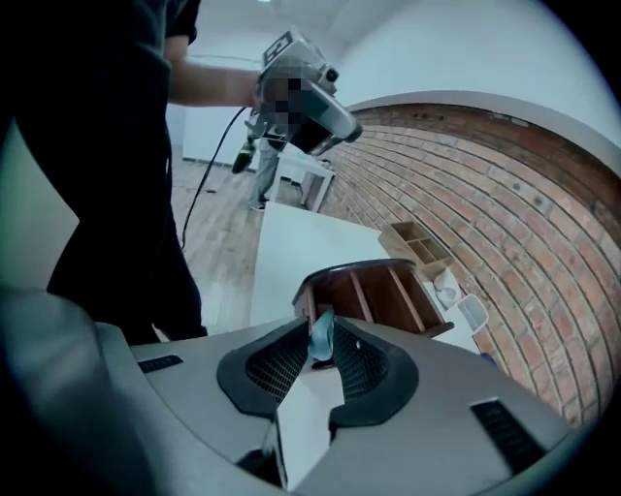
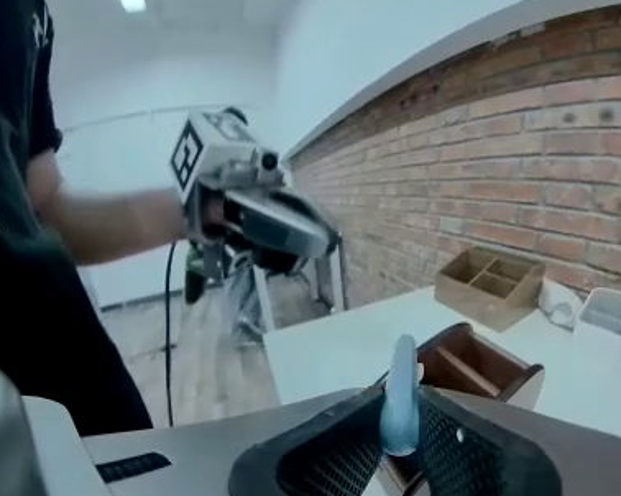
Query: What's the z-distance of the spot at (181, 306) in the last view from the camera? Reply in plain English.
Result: I'd say 241.8 cm.
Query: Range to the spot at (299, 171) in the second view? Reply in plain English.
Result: I'd say 266.6 cm.
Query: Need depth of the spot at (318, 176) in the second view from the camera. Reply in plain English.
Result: The depth is 204.6 cm.
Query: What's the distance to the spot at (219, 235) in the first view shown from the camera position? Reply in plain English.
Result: That's 110.9 cm.
